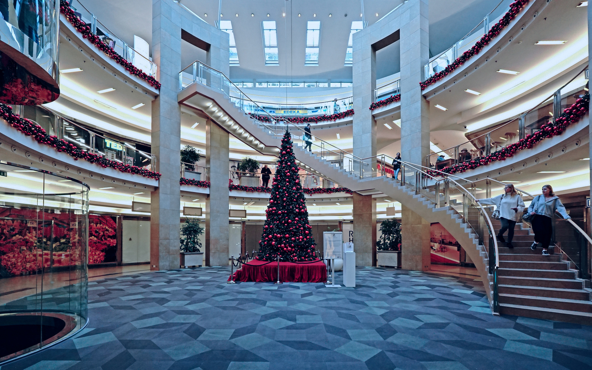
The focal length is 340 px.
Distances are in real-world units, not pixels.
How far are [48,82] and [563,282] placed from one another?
31.3 ft

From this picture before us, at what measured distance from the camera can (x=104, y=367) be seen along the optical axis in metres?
4.29

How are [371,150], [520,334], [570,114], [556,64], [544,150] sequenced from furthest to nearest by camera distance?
1. [371,150]
2. [556,64]
3. [544,150]
4. [570,114]
5. [520,334]

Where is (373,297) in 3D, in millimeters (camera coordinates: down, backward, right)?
(2922, -8883, 2010)

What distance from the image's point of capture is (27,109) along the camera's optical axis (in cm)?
942

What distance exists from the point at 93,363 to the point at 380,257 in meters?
15.1

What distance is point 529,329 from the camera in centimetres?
592

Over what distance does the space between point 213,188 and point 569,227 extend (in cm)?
1511

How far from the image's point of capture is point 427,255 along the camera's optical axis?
1606 centimetres

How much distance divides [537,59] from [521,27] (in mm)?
2915

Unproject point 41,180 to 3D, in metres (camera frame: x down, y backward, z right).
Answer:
(-0.07, -5.21, -3.88)

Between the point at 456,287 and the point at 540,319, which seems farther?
the point at 456,287

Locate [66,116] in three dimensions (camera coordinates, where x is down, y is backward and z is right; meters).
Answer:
(-3.35, -16.70, -11.19)

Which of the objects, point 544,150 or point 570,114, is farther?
point 544,150

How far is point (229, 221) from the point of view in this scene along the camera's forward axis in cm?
2245

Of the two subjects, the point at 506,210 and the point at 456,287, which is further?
the point at 456,287

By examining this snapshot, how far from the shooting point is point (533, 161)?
10414mm

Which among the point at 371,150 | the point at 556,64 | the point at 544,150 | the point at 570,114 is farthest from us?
the point at 371,150

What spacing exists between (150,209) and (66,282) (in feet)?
37.0

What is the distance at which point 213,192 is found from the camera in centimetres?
1838

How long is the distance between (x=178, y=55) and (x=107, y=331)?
1475 centimetres

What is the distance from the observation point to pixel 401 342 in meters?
5.29

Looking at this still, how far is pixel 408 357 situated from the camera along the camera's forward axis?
183 inches
